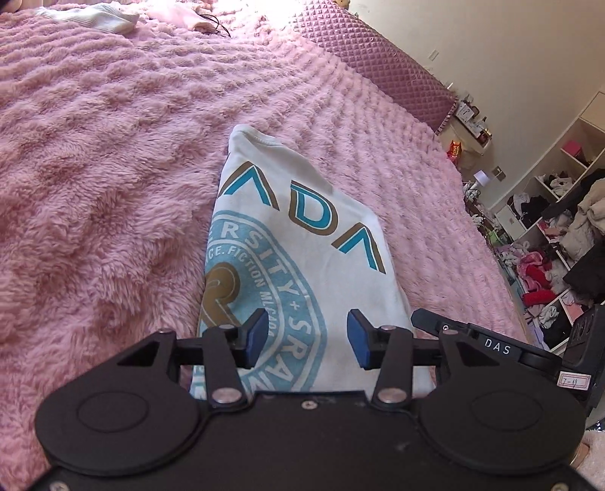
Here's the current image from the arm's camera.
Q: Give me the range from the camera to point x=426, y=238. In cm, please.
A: Around 55.0cm.
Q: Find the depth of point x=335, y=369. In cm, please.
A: Its depth is about 20.1cm.
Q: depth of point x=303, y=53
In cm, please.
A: It's about 125.8cm away.
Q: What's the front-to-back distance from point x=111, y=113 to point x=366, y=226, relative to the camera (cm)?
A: Point x=366, y=226 sits 12.9cm further back.
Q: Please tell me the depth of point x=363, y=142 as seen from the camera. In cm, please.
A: Its depth is about 79.6cm.
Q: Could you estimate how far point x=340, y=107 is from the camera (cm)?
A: Close to 98.7cm.
